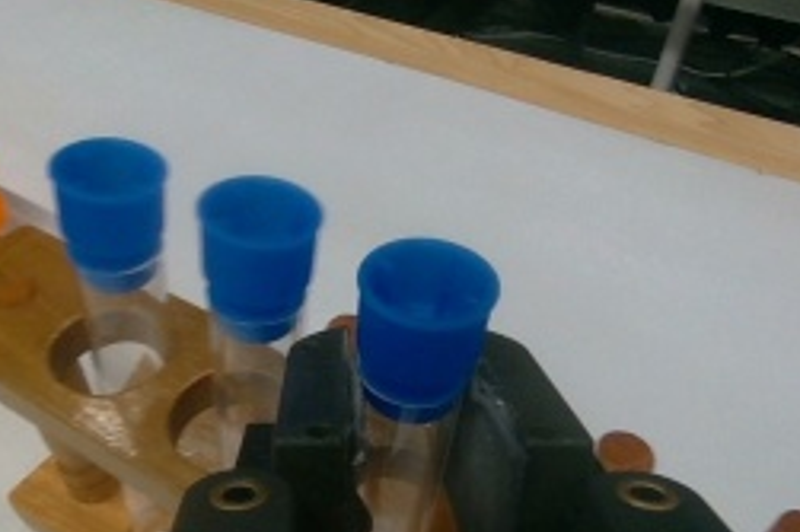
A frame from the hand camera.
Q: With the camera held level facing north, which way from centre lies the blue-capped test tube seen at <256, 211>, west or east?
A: west
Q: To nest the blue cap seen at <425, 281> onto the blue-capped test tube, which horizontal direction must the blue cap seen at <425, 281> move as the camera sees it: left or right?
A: left
